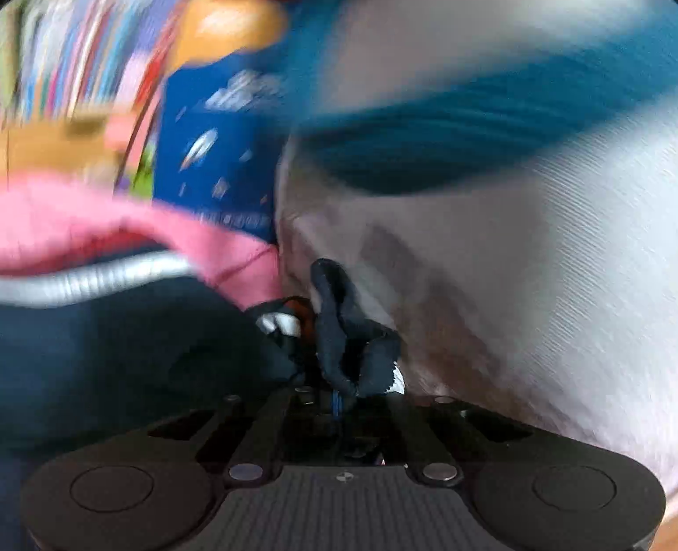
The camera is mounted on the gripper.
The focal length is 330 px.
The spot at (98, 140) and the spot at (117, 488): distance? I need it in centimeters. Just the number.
45.8
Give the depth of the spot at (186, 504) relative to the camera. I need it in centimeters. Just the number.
4.2
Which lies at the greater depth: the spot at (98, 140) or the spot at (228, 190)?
spot at (98, 140)
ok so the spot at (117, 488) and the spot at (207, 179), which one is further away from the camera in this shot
spot at (207, 179)
